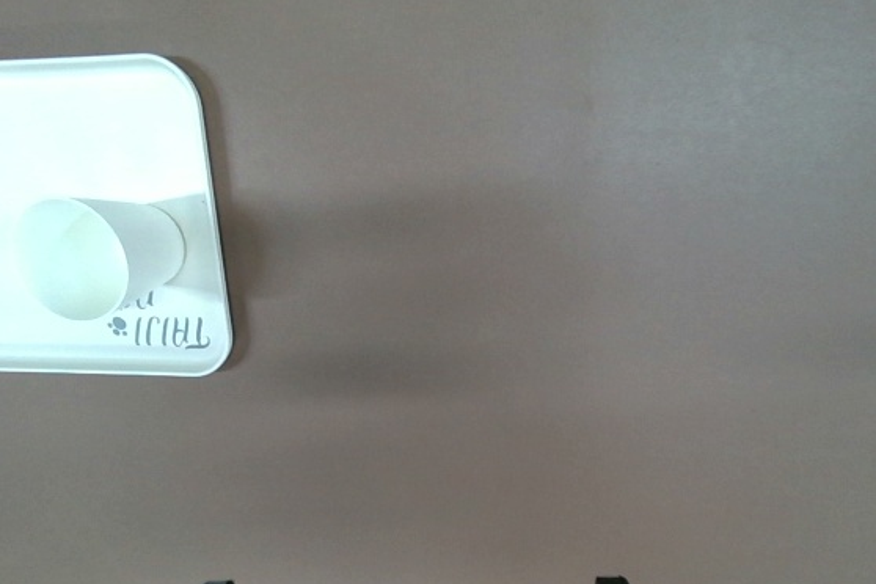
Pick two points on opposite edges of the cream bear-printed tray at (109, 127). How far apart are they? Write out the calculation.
Actual span: about 22.5 cm
Opposite edges: (90, 57), (90, 371)
Span in the image = 371 - 57 = 314 px
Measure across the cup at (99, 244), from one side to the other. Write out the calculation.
Actual span: about 7.2 cm
Opposite edges: (99, 200), (99, 317)
Span in the image = 317 - 200 = 117 px
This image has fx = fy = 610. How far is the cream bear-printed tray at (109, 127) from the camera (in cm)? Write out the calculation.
Distance = focal length * actual span / span in the image = 610 * 22.5 / 314 = 43.7 cm
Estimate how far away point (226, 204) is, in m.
0.42
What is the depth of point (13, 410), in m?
0.50
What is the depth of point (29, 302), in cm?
46.5
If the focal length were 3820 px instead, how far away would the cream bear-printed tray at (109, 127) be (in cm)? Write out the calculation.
Distance = focal length * actual span / span in the image = 3820 * 22.5 / 314 = 273.7 cm
